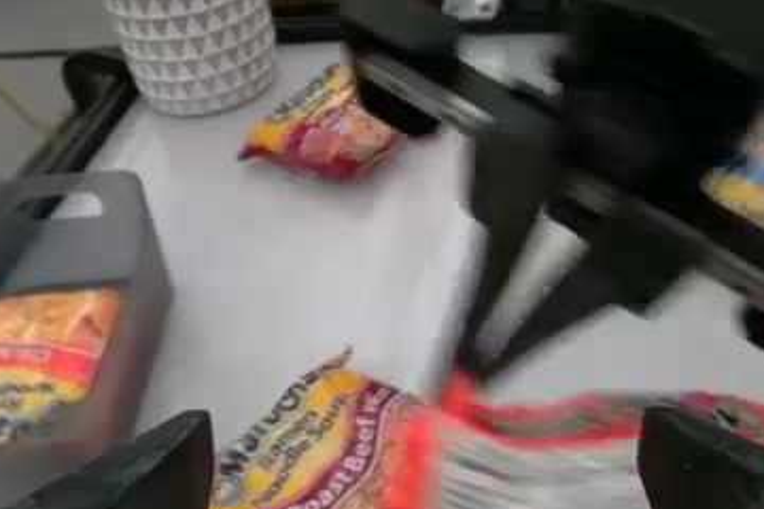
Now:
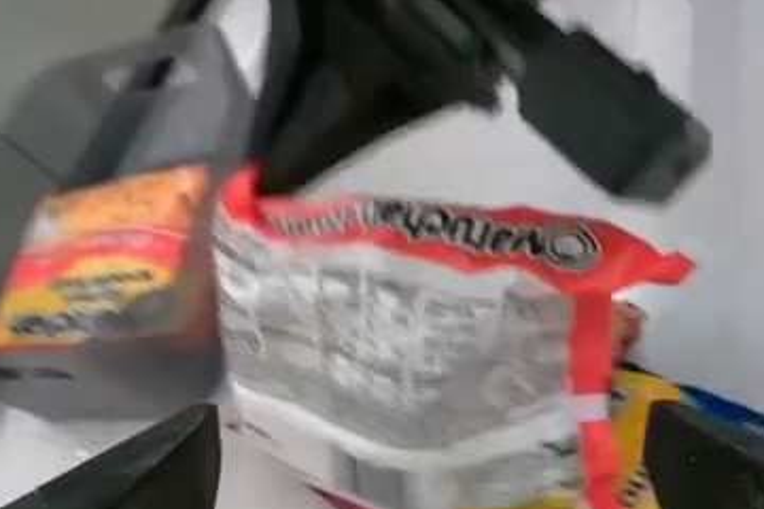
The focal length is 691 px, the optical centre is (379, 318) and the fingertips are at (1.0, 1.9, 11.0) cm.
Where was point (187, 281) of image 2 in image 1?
[95, 395]
